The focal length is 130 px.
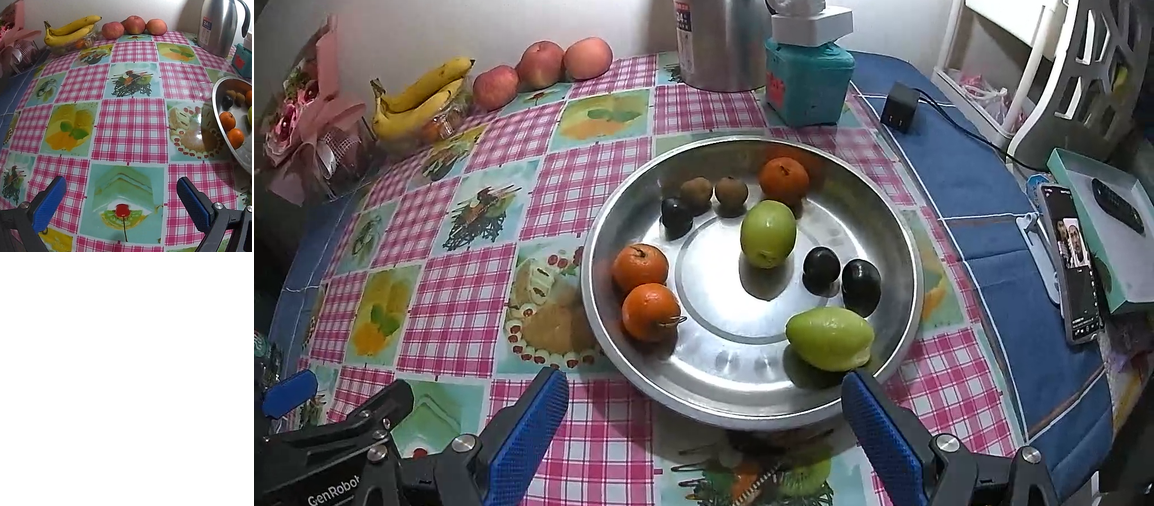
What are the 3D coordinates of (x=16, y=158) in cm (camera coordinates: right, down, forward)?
(-25.5, 6.9, 22.3)

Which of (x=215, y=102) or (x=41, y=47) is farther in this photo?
(x=41, y=47)

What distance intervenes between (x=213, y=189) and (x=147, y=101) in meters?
0.193

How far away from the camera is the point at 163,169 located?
0.609ft

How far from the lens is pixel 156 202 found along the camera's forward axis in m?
0.160

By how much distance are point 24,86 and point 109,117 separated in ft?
1.215

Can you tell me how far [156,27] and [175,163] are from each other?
431mm

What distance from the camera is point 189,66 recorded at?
289mm

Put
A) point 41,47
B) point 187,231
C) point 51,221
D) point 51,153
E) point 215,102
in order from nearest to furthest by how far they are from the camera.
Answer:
point 187,231 → point 51,221 → point 215,102 → point 51,153 → point 41,47

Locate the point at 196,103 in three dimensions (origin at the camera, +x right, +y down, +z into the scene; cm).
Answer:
(14.0, -4.7, 23.3)

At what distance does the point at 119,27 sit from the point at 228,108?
0.408m

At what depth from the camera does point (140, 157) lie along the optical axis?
0.653 feet

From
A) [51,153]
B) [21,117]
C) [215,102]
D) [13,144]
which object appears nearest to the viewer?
[215,102]

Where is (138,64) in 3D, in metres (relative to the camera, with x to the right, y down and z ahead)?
(0.031, -0.155, 0.307)

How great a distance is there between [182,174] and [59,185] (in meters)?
0.167

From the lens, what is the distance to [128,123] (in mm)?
231

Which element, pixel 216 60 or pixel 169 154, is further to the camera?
pixel 216 60

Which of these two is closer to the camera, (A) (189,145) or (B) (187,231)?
(B) (187,231)

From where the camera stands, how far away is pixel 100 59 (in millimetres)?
333

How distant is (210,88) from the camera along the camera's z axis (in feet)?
0.820

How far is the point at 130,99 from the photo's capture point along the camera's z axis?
25.4 centimetres

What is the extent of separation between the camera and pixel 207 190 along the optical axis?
15.6 centimetres

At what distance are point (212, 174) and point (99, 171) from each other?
182 millimetres
